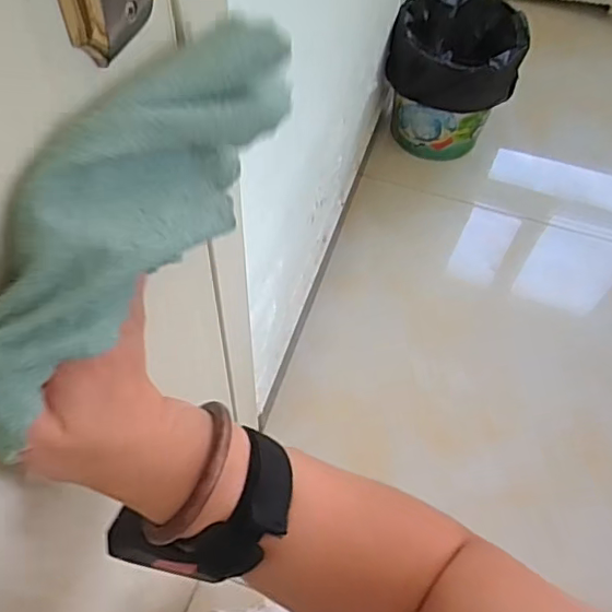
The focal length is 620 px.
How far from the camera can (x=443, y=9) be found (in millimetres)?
1158

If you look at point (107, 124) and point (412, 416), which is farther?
point (412, 416)

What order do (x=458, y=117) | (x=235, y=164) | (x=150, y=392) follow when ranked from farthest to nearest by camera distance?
(x=458, y=117), (x=235, y=164), (x=150, y=392)

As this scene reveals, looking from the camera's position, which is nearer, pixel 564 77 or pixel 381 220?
pixel 381 220

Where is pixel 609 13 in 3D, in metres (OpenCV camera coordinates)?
(0.736, -0.712, 1.508)

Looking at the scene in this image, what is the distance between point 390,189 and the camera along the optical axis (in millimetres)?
1315

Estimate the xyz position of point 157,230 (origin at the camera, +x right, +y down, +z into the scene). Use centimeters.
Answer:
(-6.1, -3.1, 25.0)

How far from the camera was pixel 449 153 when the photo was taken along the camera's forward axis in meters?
1.296

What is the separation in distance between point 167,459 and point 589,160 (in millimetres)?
1539

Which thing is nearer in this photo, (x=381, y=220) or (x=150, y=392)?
(x=150, y=392)

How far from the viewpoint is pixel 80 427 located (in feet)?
0.836

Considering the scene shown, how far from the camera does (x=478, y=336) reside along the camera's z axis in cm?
104.0

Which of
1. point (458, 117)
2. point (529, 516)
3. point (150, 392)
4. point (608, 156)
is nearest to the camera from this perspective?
point (150, 392)

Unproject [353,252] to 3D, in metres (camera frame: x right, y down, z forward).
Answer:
(0.089, -0.101, 1.175)

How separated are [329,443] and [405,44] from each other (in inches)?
28.78

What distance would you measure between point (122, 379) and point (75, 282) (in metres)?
0.068

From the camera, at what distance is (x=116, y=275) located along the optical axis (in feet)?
0.757

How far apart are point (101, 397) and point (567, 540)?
86.7 cm

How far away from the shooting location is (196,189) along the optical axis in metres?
0.285

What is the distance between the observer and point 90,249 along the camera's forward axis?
21.9cm

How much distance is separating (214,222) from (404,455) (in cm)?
79.4

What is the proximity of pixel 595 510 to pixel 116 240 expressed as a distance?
2.959ft

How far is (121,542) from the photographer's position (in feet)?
1.138
